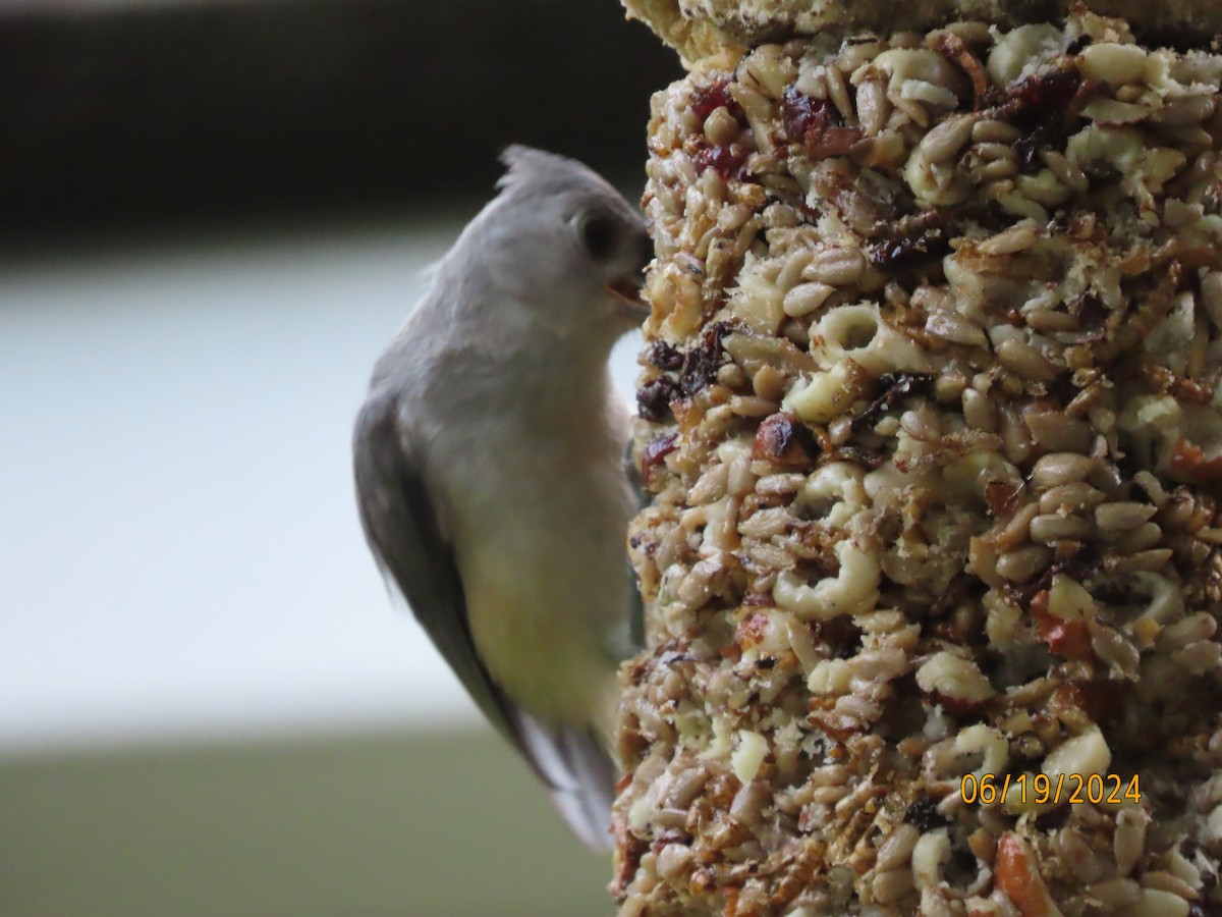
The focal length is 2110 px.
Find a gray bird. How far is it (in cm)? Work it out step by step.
Location: (515, 465)
Opposite edges: (511, 147), (589, 842)
Size in pixels = sqrt((589 - 511)**2 + (842 - 147)**2) = 699 px
Real size ~ 12.5 cm
Distance from the camera = focal length * real size / size in pixels = 2110 * 12.5 / 699 = 37.7 cm
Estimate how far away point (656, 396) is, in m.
0.26
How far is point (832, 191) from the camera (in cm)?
24.4
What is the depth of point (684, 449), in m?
0.26
